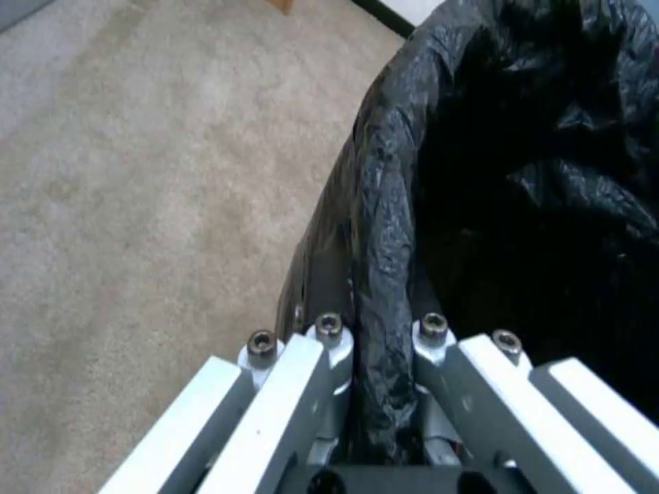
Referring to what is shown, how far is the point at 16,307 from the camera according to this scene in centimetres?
36.7

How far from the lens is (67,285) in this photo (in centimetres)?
39.9

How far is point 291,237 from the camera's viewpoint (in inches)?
23.31

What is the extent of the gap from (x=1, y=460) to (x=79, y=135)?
33.6 centimetres

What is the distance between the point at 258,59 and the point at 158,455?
0.825m

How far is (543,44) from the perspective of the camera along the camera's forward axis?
15.7 cm

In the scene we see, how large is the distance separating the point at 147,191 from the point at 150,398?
0.781ft

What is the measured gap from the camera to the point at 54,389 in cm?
35.0

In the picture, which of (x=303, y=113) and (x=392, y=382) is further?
(x=303, y=113)

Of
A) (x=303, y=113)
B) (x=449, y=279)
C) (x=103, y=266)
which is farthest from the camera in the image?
(x=303, y=113)

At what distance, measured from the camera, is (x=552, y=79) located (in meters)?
0.166

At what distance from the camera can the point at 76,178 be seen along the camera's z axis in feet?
1.517

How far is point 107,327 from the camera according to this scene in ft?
1.308

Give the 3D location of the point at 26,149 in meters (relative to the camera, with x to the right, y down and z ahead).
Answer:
(-0.413, -0.098, 0.449)

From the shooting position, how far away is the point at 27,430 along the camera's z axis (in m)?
0.327

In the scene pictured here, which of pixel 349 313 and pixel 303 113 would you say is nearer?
pixel 349 313

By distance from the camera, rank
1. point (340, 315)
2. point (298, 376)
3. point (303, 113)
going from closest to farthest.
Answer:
1. point (298, 376)
2. point (340, 315)
3. point (303, 113)

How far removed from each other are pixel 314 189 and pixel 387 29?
0.805 metres

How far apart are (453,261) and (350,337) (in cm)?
17.0

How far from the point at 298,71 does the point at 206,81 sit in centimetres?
25.6

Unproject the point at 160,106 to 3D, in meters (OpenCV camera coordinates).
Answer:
(-0.302, -0.184, 0.590)

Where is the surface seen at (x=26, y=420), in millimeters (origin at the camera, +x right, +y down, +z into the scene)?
(-303, 131, 330)

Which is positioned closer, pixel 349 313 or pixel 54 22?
pixel 349 313
